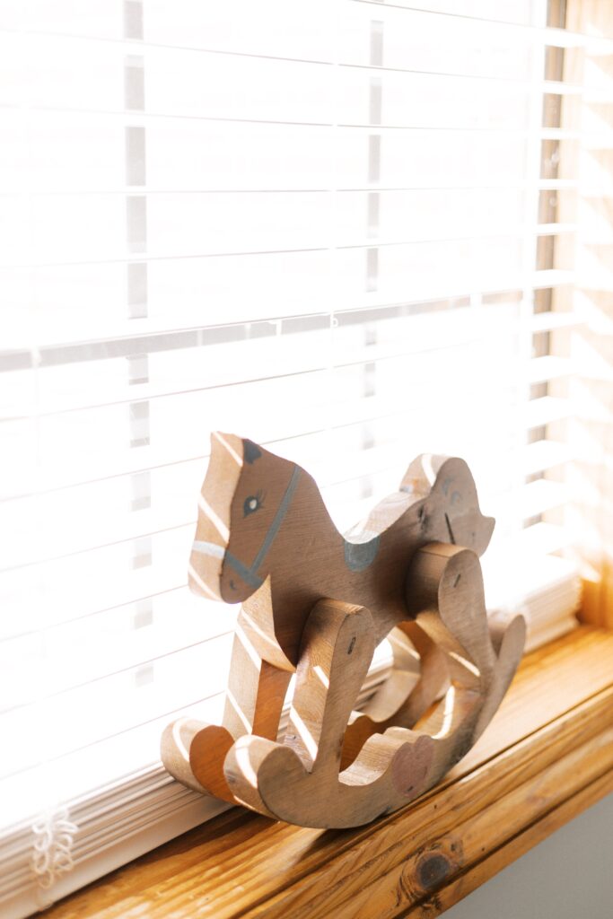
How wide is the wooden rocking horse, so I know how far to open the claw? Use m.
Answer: 0.230 m
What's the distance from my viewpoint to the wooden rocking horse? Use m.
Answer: 0.948 m
